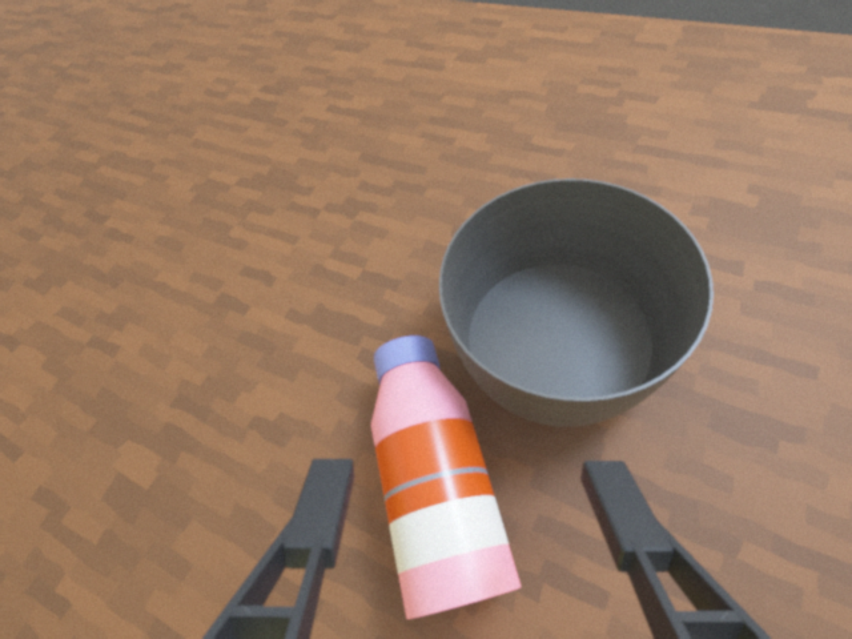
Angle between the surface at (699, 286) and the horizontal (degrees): 89
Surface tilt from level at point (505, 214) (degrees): 88
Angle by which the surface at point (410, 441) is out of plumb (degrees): 81
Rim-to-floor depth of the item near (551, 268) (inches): 2.3
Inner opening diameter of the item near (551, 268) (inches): 4.1
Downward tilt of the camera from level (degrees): 60
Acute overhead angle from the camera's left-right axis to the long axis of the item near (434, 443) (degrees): 76
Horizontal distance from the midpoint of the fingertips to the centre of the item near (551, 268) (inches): 3.6
